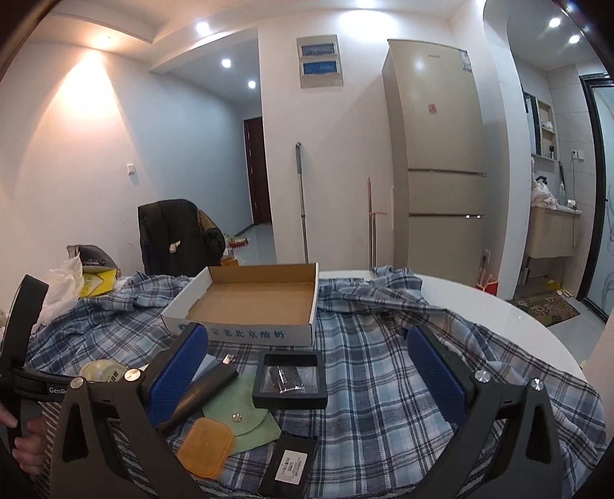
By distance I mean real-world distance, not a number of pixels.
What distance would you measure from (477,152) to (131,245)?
8.873ft

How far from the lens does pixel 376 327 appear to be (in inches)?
12.85

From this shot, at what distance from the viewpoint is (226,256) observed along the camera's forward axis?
2.407 meters

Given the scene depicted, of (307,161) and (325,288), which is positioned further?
(307,161)

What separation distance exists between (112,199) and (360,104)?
212.9cm

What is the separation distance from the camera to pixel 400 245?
4.837 ft

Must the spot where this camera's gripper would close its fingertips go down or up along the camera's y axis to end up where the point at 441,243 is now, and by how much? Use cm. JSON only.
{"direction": "up", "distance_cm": 11.5}

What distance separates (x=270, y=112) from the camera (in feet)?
5.119

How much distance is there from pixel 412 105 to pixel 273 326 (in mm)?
1291

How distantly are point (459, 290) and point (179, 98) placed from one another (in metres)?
3.268

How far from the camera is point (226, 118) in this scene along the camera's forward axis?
132.70 inches

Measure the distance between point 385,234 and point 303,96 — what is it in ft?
4.044

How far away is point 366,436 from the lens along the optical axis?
167 millimetres

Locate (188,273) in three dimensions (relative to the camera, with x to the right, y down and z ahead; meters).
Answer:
(-0.816, 0.114, 1.496)

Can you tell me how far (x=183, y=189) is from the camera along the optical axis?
2.485m

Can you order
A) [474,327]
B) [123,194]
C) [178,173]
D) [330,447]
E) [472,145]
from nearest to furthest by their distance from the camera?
[330,447] < [474,327] < [472,145] < [123,194] < [178,173]

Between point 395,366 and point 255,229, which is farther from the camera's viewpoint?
point 255,229

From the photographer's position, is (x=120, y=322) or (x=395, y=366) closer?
(x=395, y=366)

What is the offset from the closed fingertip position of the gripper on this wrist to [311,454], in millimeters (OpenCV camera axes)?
(3, 126, 14)

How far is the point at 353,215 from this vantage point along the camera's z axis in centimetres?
172.4

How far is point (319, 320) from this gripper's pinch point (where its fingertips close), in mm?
243

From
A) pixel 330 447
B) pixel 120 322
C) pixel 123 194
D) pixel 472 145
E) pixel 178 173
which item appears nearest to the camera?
pixel 330 447

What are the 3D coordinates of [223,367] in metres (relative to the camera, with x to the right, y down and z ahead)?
(-0.094, 0.127, 0.238)

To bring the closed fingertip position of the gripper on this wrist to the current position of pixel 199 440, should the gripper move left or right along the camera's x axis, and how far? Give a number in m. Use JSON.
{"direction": "left", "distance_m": 0.097}

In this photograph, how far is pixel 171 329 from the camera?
0.323 meters

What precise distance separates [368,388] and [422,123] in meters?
1.289

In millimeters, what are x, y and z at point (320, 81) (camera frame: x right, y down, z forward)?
(109, -1313, 1413)
